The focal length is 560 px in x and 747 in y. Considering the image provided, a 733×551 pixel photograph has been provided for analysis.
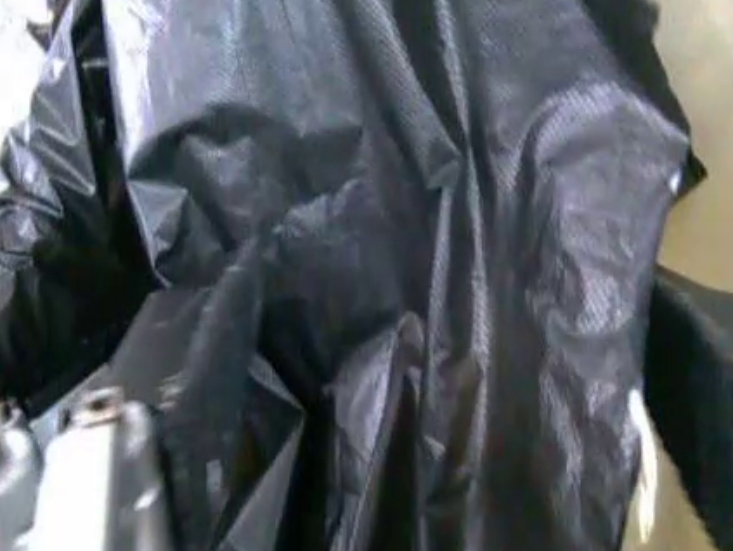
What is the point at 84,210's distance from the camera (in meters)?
0.159

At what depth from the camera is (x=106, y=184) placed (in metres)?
0.158

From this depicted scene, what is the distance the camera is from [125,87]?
5.33 inches

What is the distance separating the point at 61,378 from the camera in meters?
0.167

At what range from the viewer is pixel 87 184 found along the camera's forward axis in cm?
15.7

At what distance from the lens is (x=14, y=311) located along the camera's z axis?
157 millimetres

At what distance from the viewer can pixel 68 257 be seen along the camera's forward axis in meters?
0.161
